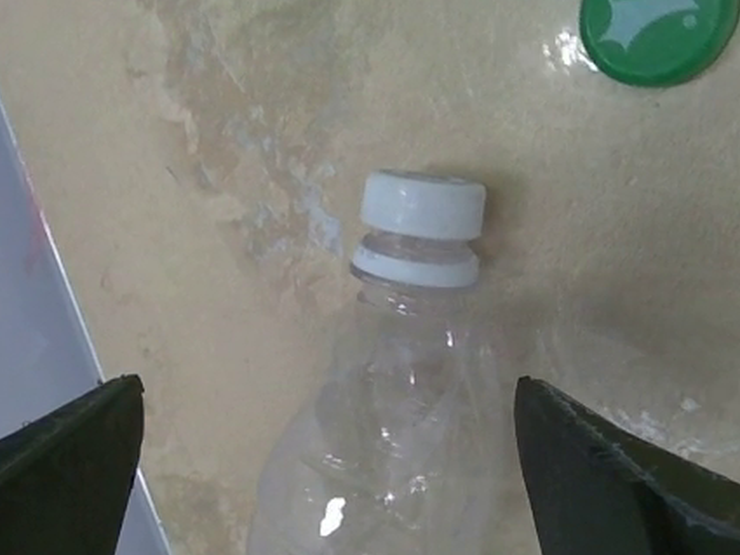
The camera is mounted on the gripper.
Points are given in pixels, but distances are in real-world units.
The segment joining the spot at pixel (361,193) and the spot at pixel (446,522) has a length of 0.10 metres.
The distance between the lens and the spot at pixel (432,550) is 0.19 metres.
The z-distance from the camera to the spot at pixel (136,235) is 0.27 metres.
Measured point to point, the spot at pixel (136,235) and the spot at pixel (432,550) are 0.16 metres apart.
